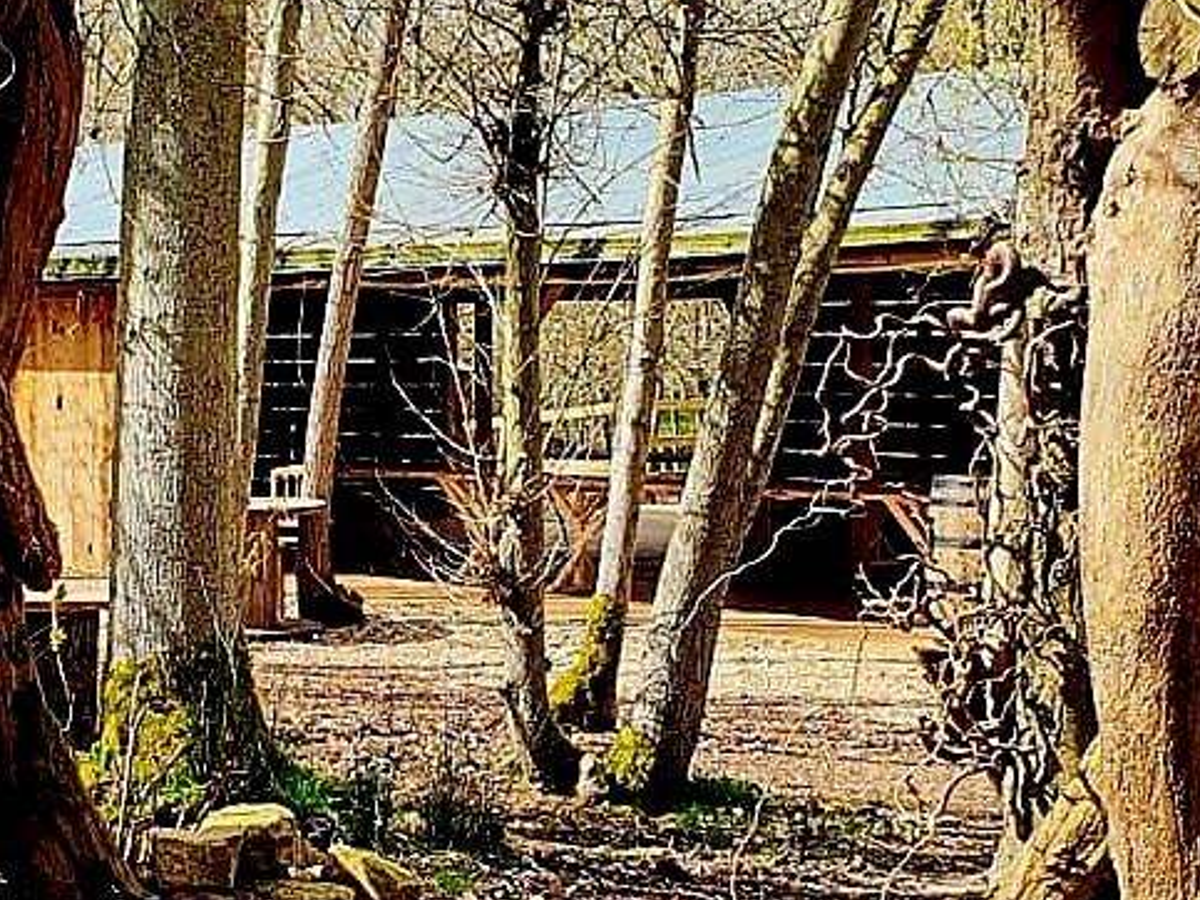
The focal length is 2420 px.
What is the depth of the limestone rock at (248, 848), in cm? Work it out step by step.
Edge pixels: (192, 835), (305, 835)
Physical size: about 35.1 cm
Apparent size = 305 - 192 = 113 px
Depth = focal length * physical size / apparent size = 2420 * 35.1 / 113 = 751.7 cm
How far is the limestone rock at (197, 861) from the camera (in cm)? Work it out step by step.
Edge pixels: (146, 854), (245, 854)
Physical size: about 30.1 cm
Apparent size = 245 - 146 = 99 px
Depth = focal length * physical size / apparent size = 2420 * 30.1 / 99 = 735.8 cm
